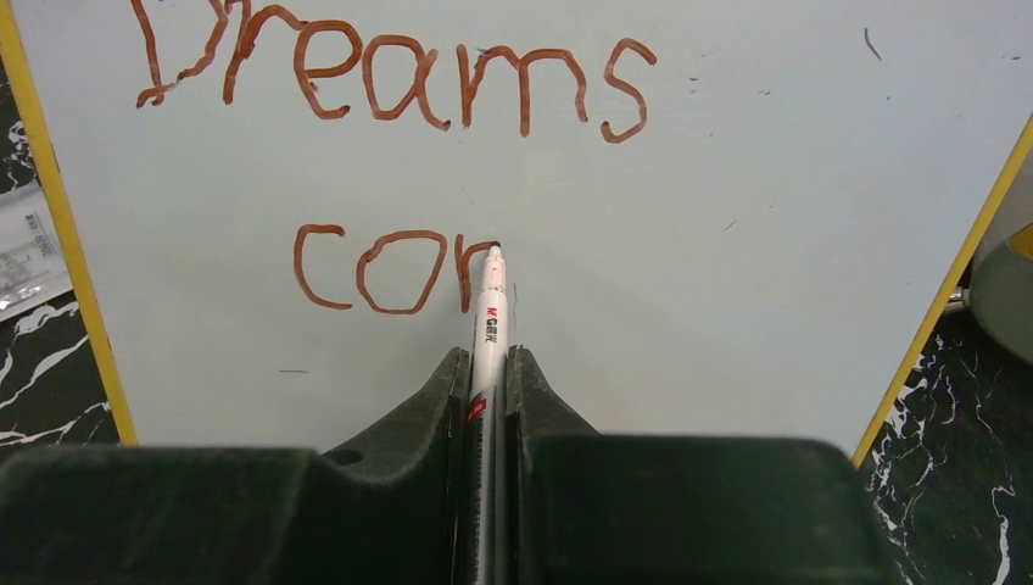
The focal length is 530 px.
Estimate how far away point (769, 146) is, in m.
0.195
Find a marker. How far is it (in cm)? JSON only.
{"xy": [492, 304], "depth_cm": 15.7}
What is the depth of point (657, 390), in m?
0.240
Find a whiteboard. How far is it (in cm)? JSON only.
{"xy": [730, 224], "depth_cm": 20.7}
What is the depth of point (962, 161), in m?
0.205
